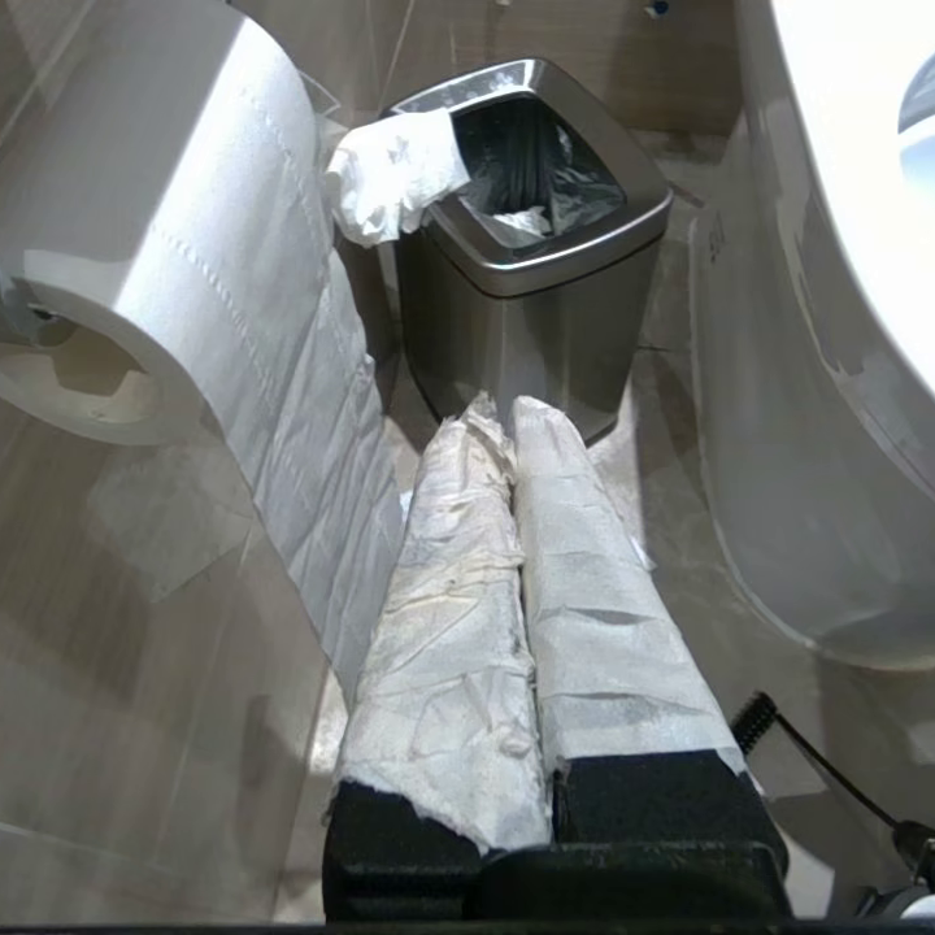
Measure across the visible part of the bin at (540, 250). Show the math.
True size ~ 21.6 cm
Opposite edges: (397, 257), (657, 245)
Apparent size = sqrt((657 - 397)**2 + (257 - 245)**2) = 260 px
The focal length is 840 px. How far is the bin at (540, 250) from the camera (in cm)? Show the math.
Depth = focal length * true size / apparent size = 840 * 21.6 / 260 = 69.8 cm
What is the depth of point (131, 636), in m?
0.403
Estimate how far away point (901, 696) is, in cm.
72.1
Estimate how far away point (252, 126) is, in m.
0.220
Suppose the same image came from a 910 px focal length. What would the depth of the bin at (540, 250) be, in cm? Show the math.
Depth = focal length * true size / apparent size = 910 * 21.6 / 260 = 75.6 cm
